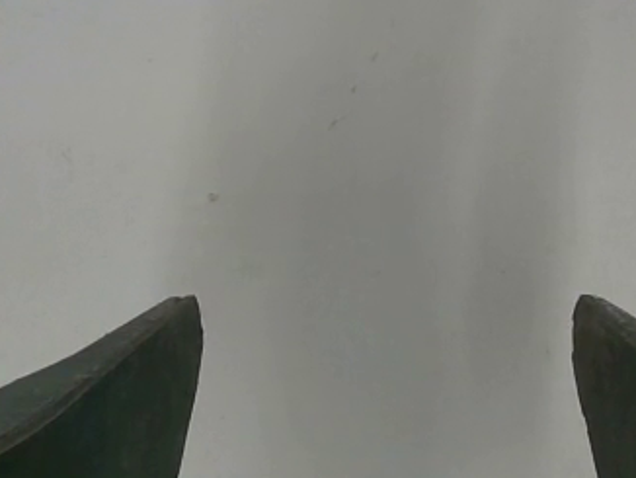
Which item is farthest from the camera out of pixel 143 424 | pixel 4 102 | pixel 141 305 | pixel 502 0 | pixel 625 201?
pixel 4 102

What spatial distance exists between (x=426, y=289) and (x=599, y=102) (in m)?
0.096

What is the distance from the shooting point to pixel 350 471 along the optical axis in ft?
0.936

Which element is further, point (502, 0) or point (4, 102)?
point (4, 102)

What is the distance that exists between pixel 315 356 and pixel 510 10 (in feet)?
0.505

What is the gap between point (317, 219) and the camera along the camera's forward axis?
11.90 inches

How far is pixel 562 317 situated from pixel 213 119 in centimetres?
16.1

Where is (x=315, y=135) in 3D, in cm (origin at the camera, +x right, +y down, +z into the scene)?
(-0.1, -4.1, 30.7)

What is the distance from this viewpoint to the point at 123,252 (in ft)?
1.065

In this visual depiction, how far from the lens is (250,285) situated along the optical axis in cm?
30.6

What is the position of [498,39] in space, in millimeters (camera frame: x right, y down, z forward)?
(70, -77, 291)

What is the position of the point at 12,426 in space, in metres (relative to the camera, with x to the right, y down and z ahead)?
(-0.034, 0.021, 0.089)

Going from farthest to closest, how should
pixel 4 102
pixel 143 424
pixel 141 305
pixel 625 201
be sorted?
1. pixel 4 102
2. pixel 141 305
3. pixel 625 201
4. pixel 143 424

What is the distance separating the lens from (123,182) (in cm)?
32.9

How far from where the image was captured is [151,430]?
12.3 cm

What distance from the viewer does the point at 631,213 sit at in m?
0.267

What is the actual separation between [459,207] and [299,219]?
63 millimetres

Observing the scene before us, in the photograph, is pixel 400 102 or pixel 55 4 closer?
pixel 400 102

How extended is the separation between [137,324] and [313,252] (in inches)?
6.77

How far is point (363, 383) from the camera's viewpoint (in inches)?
11.34

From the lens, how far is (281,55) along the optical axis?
31.7cm

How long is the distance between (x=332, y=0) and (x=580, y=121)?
113 millimetres

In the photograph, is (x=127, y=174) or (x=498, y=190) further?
(x=127, y=174)
